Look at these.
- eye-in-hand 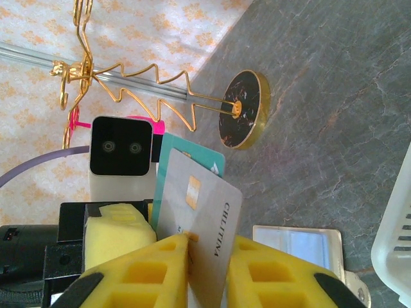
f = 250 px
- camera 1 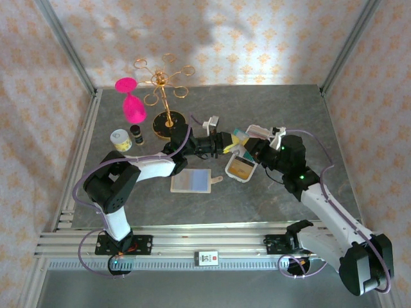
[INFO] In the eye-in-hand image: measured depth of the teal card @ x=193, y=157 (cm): 9
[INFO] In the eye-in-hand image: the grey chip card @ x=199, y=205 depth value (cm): 8
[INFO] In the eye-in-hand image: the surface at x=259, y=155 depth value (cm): 44
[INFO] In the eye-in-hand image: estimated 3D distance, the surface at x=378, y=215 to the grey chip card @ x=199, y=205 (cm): 24
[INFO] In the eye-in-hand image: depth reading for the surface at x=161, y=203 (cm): 12
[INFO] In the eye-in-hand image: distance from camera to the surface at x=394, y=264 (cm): 20
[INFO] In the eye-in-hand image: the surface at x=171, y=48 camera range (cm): 73
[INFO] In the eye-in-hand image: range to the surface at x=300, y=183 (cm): 34
